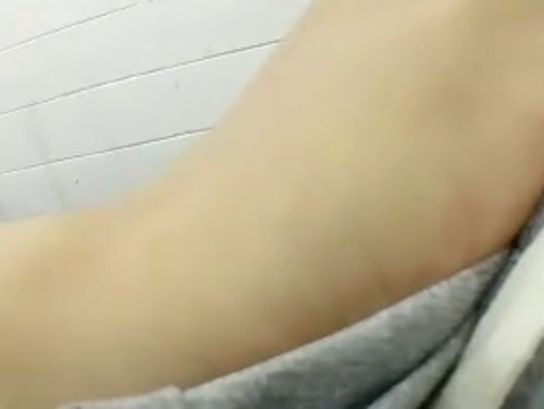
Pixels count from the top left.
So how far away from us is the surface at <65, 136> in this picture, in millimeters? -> 2080 mm
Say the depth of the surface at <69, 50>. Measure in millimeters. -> 1979 mm
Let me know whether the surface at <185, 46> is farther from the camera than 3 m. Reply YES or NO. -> NO
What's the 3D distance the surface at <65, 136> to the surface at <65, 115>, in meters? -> 0.066 m
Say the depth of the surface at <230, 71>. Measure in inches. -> 72.5 in
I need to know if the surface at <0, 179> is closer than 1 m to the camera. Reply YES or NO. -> NO
